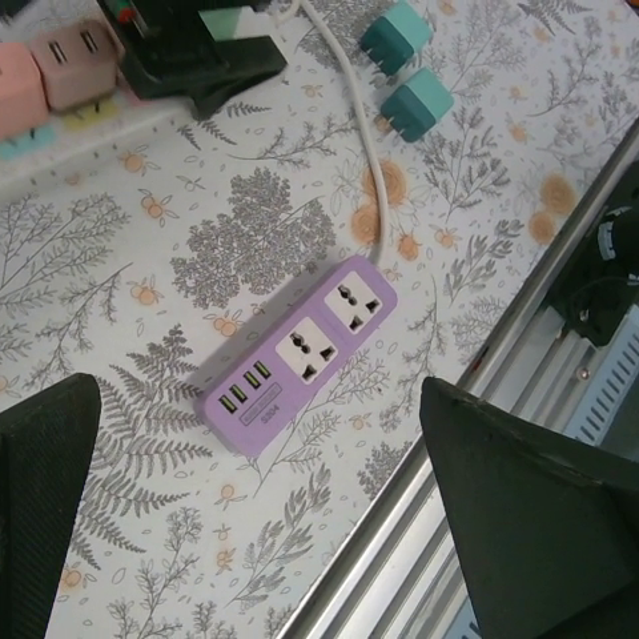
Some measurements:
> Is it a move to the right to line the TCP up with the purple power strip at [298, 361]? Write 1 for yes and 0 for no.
1
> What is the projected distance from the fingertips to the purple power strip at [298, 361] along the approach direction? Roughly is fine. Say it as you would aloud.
Twelve centimetres.
